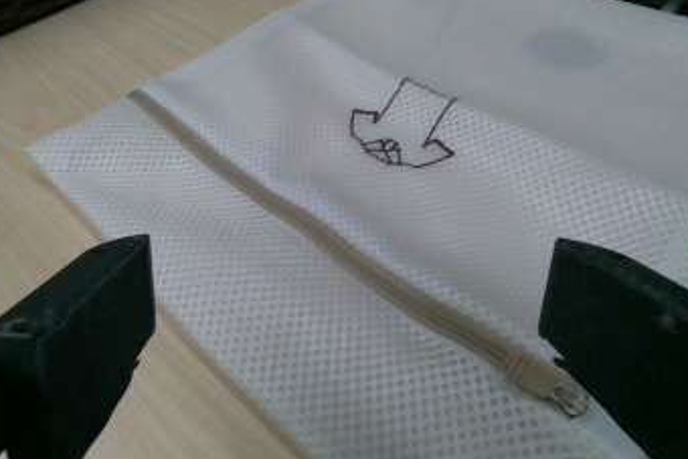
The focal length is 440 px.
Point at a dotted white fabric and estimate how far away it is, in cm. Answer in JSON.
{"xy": [581, 154], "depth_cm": 21.8}
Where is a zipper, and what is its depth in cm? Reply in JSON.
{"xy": [537, 377], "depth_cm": 14.8}
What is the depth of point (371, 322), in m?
0.178
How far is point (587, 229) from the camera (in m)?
0.202
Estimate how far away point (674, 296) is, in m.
0.067
